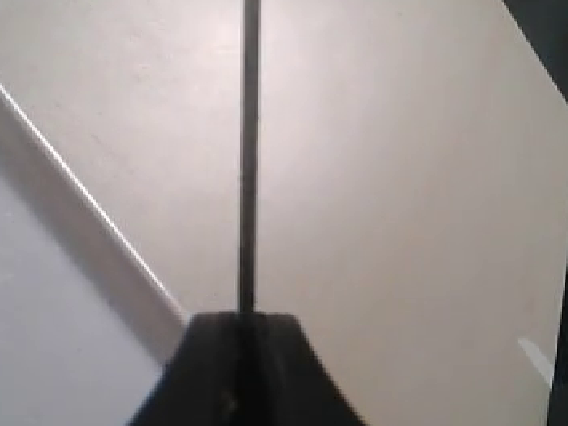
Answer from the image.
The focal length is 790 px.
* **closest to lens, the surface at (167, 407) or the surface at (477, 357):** the surface at (167, 407)
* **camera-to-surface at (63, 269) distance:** 28.5 cm
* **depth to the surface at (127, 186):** 32.6 cm
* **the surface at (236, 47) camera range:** 42.0 cm
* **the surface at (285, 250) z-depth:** 39.2 cm
